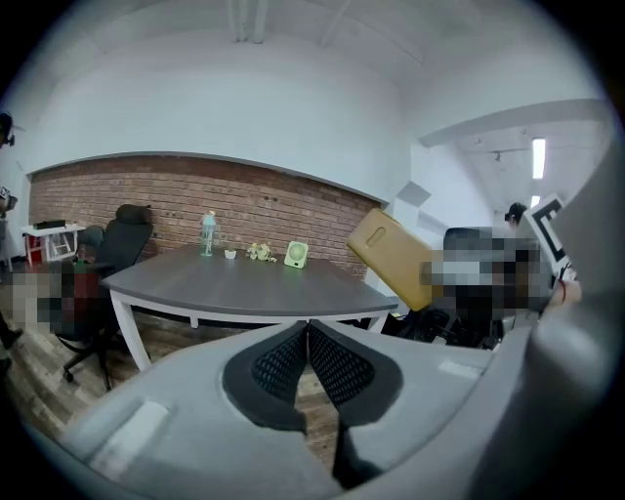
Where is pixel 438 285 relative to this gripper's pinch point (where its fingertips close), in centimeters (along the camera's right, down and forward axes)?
(14.4, -0.9, 3.1)

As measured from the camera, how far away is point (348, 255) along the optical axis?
146.7 centimetres

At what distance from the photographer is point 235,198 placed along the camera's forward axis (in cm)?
106.0

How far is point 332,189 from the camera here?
129.4cm

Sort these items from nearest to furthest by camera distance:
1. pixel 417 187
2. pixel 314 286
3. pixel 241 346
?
pixel 241 346 < pixel 314 286 < pixel 417 187

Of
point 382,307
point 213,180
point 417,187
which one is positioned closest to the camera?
point 382,307

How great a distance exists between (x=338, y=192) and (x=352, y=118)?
735 mm

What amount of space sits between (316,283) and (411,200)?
139.3 cm

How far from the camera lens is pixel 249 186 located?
3.528 feet

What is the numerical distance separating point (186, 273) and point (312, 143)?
3.954 feet

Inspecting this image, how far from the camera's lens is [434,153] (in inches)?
57.87

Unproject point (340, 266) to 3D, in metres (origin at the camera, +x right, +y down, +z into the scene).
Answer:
(0.294, 0.176, 1.460)

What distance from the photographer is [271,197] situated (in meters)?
1.148

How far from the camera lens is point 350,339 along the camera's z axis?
0.077 meters

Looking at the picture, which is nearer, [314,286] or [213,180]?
[314,286]

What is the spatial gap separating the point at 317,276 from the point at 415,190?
4.303 feet

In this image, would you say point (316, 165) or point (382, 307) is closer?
point (382, 307)

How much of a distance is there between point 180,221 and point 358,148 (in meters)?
1.646

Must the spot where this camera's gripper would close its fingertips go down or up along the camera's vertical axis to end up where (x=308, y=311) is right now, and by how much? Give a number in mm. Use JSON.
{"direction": "down", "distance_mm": 159}

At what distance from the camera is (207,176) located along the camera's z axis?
0.953m

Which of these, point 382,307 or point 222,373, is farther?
point 382,307

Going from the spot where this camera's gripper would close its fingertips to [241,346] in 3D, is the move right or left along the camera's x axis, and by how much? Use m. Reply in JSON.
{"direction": "left", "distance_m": 0.046}

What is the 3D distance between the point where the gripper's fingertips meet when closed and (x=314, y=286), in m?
0.604

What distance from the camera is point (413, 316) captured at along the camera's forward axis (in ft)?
2.461

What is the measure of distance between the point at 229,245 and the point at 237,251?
10.2 cm

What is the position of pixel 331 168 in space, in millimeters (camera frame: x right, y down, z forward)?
(167, -658, 1113)

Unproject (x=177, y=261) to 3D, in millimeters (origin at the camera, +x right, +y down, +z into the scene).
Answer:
(-692, 65, 606)
